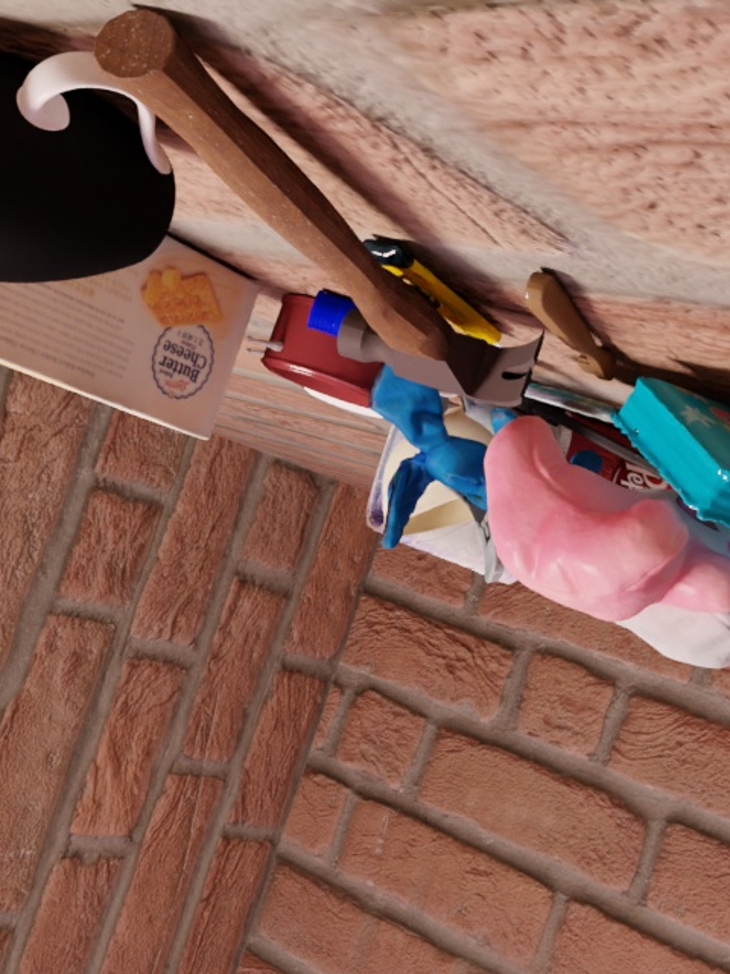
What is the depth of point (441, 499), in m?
1.04
